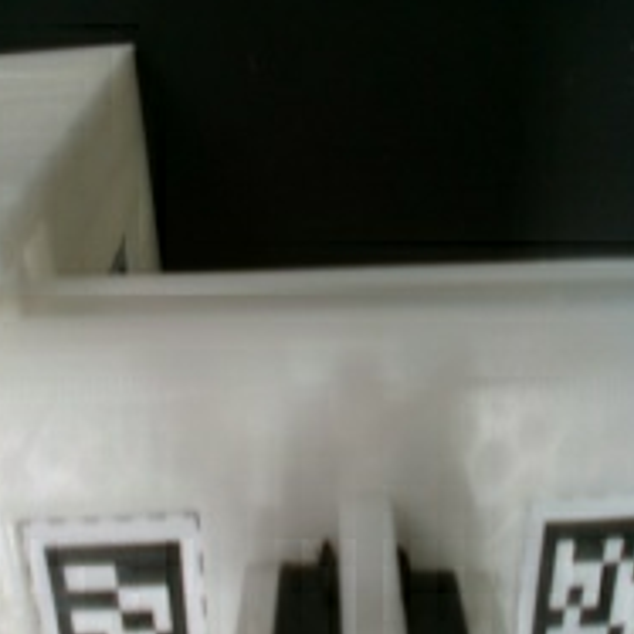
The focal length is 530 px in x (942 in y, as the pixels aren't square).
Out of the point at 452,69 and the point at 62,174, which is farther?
the point at 452,69

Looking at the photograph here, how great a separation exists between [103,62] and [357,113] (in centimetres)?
5.4

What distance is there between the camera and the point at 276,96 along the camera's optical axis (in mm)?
120

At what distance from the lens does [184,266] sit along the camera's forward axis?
0.427 ft

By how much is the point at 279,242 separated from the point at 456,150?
0.04 metres

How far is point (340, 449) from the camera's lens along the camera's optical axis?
0.232 feet

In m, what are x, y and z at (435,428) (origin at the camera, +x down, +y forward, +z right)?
(0.008, 0.070, 0.016)

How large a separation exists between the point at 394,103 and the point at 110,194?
61 millimetres

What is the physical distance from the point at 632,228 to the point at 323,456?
0.315ft

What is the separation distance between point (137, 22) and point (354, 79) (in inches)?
1.85

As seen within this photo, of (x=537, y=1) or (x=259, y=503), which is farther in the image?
(x=537, y=1)

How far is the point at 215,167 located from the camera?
4.88 inches

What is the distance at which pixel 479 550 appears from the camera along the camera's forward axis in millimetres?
75

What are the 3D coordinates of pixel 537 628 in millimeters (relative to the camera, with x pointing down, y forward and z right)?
(26, 78, 32)

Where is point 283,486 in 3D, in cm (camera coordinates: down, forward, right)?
(1.3, 7.2, -0.5)

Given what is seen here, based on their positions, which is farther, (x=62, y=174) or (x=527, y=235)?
(x=527, y=235)

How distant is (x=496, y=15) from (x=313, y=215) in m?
0.05

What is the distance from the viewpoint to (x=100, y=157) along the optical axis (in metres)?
0.09

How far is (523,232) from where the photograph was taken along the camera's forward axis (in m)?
0.13

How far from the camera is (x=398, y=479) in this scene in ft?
0.23

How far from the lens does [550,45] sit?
0.381ft
